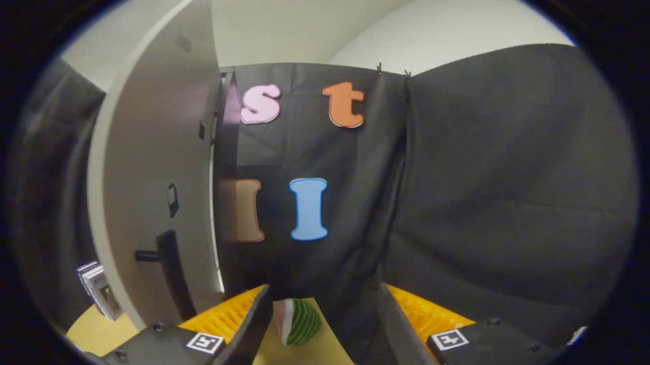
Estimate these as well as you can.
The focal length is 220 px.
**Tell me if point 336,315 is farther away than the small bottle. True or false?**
Small bottle not visible.

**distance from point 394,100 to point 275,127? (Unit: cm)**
50.0 centimetres.

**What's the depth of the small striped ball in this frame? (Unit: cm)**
57.1 centimetres.

